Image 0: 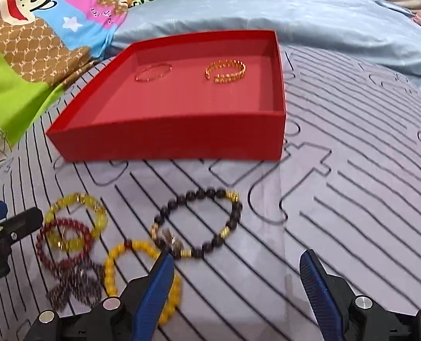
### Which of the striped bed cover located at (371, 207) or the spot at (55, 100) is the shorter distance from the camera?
The striped bed cover located at (371, 207).

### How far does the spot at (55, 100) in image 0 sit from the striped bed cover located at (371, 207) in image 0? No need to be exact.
534 millimetres.

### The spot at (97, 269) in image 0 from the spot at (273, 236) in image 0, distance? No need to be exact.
136 millimetres.

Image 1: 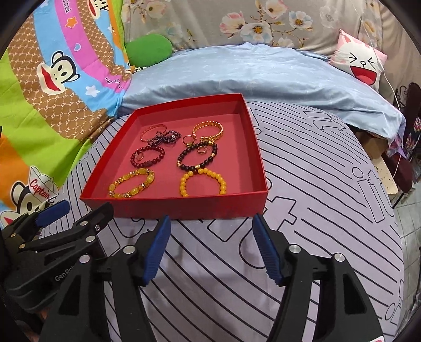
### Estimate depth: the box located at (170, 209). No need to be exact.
170 millimetres.

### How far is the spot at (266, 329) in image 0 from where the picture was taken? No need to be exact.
119 millimetres.

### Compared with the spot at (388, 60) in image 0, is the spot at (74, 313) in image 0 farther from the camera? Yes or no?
No.

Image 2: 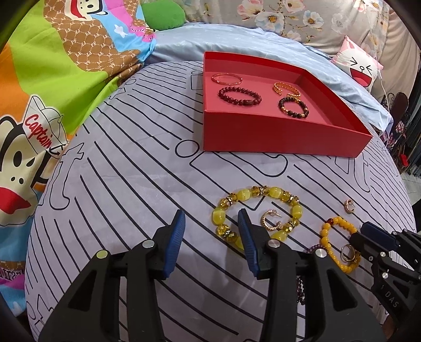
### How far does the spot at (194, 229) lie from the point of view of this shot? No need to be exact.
121 millimetres.

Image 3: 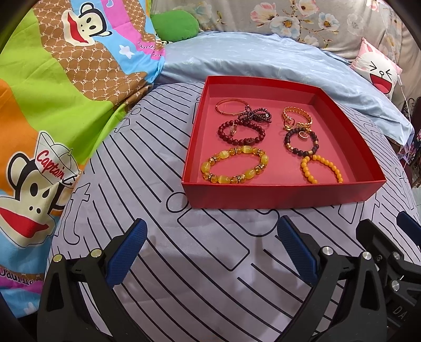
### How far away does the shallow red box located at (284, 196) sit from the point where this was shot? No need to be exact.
134 millimetres.

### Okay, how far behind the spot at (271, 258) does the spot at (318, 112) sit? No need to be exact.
137 millimetres.

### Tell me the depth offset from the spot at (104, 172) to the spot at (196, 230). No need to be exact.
-50 millimetres.

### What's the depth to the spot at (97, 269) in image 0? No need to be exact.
159 millimetres.

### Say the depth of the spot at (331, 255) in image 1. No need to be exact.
131 millimetres.

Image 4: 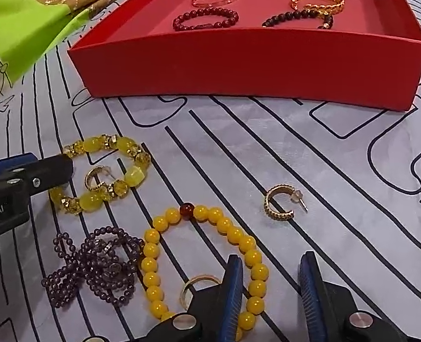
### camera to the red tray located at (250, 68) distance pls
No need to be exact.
170 millimetres.

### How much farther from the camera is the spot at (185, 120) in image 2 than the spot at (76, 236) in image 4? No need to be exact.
36 millimetres.

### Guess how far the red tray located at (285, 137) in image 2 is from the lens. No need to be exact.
148 millimetres.

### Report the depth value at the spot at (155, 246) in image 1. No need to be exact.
82 millimetres.

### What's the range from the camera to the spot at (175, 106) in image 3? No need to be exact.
298 millimetres.

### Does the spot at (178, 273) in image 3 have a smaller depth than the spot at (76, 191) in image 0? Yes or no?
Yes.

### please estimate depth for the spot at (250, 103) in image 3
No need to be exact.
286 millimetres.

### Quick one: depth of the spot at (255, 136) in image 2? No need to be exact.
148 millimetres.

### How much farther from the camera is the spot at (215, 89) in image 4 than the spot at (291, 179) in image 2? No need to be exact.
39 millimetres.

